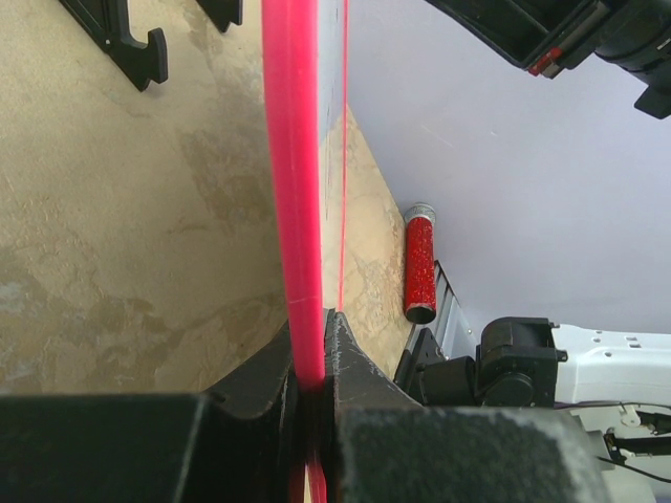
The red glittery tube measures 1.5 in across.
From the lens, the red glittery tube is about 25.4 in away.
